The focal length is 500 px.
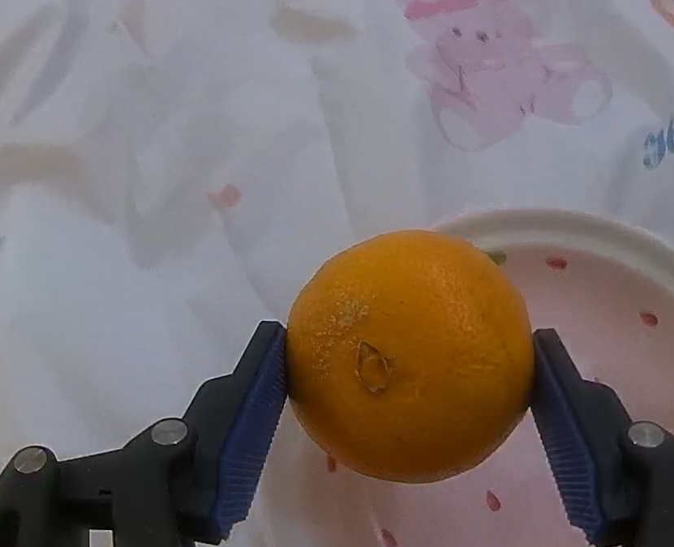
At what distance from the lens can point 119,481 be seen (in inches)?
2.72

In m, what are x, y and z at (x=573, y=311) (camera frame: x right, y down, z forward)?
(0.097, 0.018, 0.190)

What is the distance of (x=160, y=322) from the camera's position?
0.691 feet

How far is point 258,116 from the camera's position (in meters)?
0.245

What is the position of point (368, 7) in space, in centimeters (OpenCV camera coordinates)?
(1.5, -15.6, 26.5)

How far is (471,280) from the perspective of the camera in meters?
0.105

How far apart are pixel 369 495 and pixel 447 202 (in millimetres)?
128

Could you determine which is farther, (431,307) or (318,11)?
(318,11)

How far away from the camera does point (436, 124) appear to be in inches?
9.10

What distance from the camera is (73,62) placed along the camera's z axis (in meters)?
0.271

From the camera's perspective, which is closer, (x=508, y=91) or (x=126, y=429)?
(x=126, y=429)

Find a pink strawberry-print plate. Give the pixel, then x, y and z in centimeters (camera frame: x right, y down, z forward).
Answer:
(671,338), at (13.7, 3.1, 17.3)

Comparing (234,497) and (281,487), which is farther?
(281,487)

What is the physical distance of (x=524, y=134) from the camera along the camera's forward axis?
0.225m

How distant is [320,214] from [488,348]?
5.25 inches

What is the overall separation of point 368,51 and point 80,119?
170 mm

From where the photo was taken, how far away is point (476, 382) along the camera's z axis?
0.097m

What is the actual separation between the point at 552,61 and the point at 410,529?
243 millimetres
